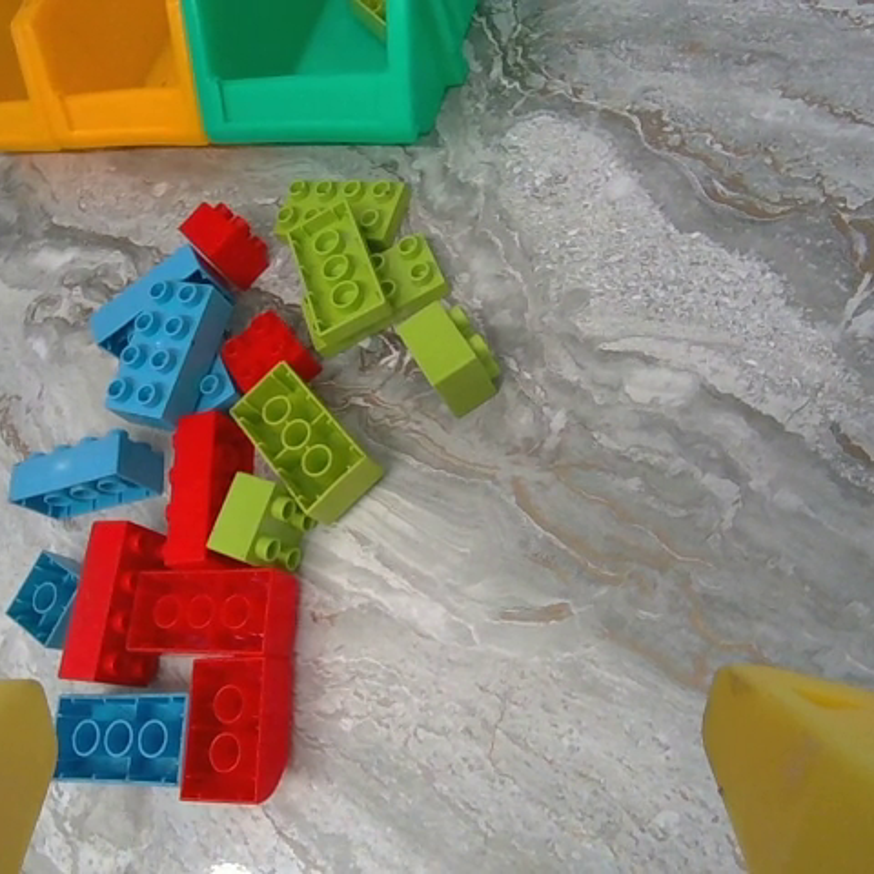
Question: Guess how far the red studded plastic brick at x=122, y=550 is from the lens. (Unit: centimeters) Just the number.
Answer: 28.7

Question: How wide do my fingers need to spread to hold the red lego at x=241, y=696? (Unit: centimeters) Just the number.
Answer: 3.7

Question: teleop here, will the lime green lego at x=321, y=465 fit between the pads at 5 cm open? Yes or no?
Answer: Yes.

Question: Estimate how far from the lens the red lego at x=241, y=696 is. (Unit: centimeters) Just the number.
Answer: 25.8

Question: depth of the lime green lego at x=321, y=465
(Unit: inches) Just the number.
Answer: 11.2

